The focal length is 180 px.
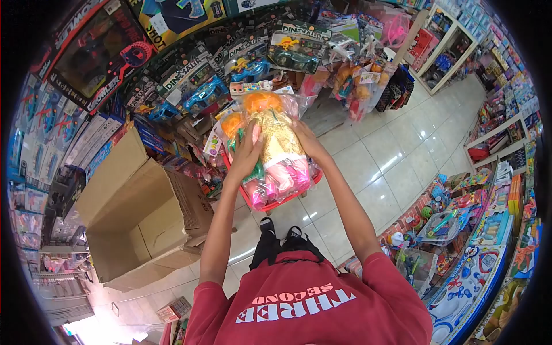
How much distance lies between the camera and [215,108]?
3.626 ft

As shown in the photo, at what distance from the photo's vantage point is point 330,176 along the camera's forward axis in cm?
41.7

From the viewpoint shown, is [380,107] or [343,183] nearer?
[343,183]

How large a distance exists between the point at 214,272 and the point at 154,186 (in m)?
0.504

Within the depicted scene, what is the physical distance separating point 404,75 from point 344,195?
56.06 inches

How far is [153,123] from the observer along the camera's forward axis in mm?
634

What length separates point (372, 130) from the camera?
147.1 cm

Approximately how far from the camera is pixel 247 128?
1.420 feet

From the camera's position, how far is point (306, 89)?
1.035 m

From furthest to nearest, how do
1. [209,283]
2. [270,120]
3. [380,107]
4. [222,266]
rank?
[380,107]
[270,120]
[222,266]
[209,283]

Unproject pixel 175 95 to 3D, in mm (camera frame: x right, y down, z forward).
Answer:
(-325, -258, 446)

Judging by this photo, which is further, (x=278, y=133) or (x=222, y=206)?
(x=278, y=133)

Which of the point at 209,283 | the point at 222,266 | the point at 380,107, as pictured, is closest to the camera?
the point at 209,283

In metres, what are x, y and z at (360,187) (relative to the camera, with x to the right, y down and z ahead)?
(0.712, 0.082, 1.409)

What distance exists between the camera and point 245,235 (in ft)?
4.767

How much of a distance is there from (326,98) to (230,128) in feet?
4.395

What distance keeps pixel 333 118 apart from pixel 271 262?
139.8cm

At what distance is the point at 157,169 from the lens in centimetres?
51.0

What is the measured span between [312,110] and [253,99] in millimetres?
1227

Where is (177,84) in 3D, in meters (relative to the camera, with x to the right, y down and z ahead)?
(-0.308, -0.283, 0.421)

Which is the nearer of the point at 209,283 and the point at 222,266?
the point at 209,283

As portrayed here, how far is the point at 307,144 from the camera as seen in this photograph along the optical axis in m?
0.423

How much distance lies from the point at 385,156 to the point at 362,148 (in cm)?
26.6
